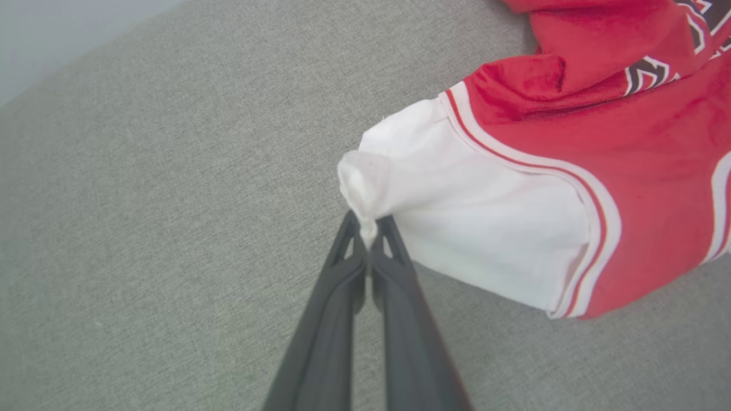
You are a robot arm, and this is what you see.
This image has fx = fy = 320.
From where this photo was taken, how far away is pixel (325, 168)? 8 in.
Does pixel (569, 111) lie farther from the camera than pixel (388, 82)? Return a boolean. False
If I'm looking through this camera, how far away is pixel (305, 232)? 8 in.
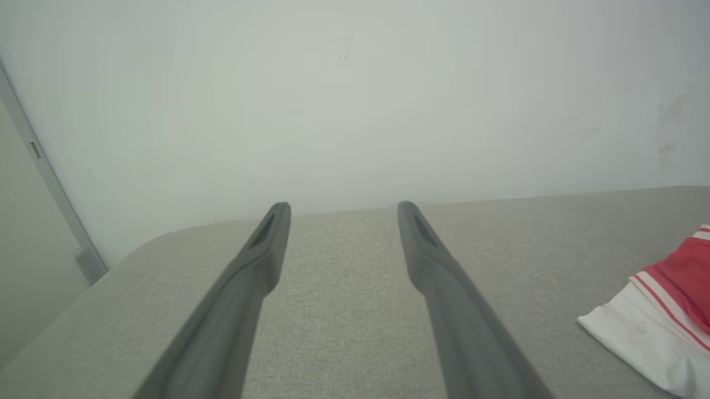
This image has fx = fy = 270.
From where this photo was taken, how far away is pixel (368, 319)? 10 in.
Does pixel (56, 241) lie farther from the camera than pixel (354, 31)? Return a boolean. True
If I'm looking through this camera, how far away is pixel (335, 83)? 22 in.
